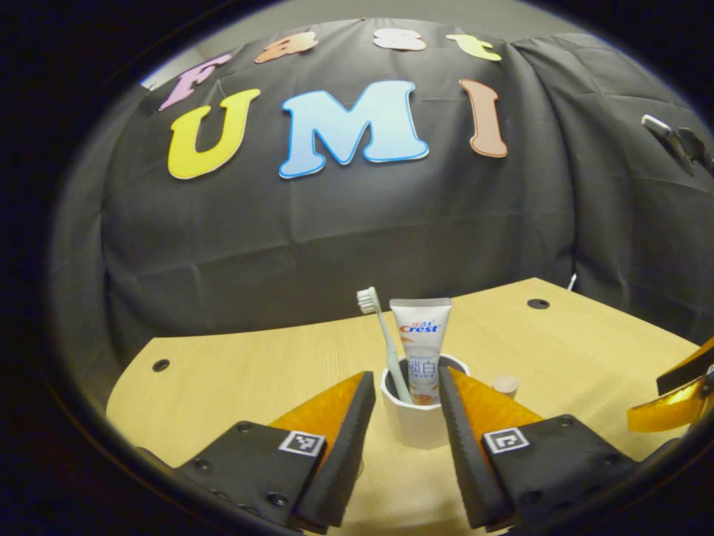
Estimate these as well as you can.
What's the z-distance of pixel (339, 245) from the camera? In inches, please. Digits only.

25.3

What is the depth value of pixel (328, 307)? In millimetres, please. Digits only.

674

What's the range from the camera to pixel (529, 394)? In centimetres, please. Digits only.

23.4

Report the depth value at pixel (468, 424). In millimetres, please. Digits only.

70

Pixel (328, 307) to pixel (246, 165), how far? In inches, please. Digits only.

21.0

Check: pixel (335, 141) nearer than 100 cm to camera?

yes

